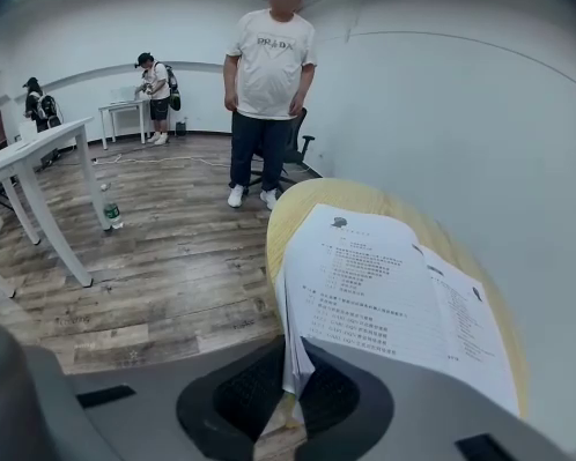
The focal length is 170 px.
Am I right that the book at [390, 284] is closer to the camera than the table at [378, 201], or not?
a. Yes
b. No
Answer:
a.
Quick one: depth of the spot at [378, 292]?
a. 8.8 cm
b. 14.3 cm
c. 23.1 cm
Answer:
b.
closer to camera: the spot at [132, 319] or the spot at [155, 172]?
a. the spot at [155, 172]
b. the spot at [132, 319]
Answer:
b.
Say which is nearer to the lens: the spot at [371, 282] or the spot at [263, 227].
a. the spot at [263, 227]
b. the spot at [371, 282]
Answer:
b.
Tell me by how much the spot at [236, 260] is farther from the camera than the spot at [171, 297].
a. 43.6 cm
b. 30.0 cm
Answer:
b.
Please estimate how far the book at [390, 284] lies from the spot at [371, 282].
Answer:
2.0 cm
